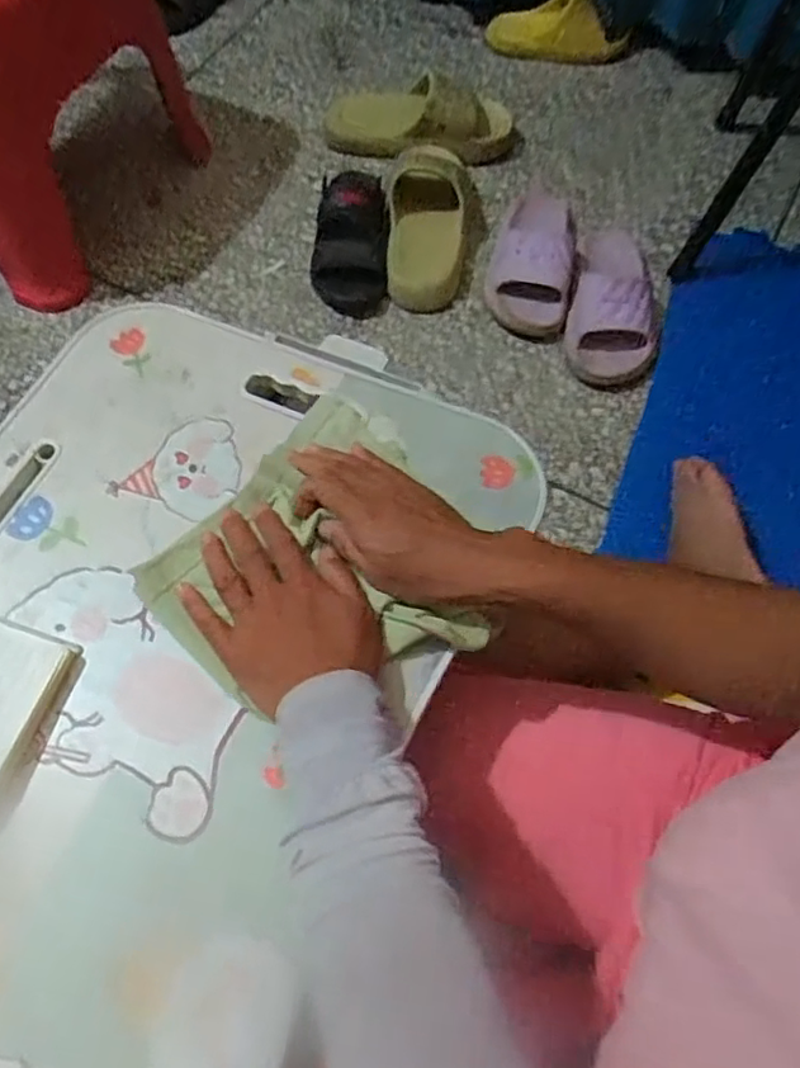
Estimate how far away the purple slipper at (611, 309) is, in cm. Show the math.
Edges: (626, 231), (595, 388)
Actual size across the view ≈ 18.9 cm
Apparent size = sqrt((626 - 595)^2 + (388 - 231)^2) = 160 px
Focal length ≈ 740 px
Depth = focal length * actual size / apparent size = 740 * 18.9 / 160 = 87.4 cm
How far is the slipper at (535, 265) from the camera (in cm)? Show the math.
Edges: (548, 192), (517, 336)
Actual size across the view ≈ 18.3 cm
Apparent size = sqrt((548 - 517)^2 + (336 - 192)^2) = 147 px
Depth = focal length * actual size / apparent size = 740 * 18.3 / 147 = 92.1 cm
